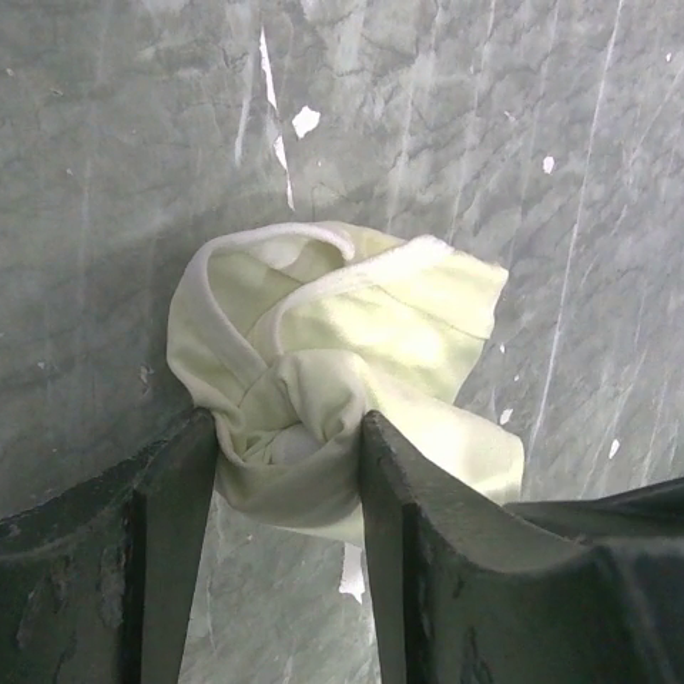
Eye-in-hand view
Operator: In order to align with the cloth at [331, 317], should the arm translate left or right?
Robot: right
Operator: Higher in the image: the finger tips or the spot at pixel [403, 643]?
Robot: the finger tips
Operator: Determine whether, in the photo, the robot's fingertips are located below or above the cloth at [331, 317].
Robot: below
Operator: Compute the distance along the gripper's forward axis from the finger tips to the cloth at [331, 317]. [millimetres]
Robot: 23 millimetres
